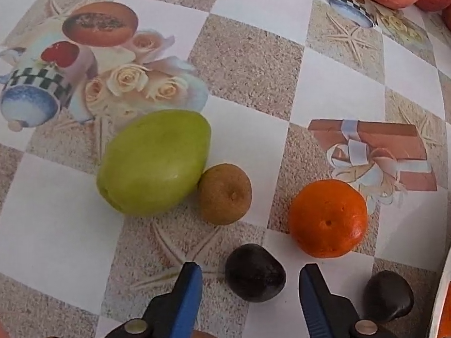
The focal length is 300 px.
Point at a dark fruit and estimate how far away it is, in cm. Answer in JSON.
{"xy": [255, 272], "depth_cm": 11.8}
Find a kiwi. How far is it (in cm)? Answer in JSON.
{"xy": [225, 193], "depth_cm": 12.3}
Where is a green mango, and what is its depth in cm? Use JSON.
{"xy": [155, 160], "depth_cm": 10.5}
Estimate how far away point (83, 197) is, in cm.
12.6
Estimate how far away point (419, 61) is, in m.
0.216
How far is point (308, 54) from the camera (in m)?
0.179
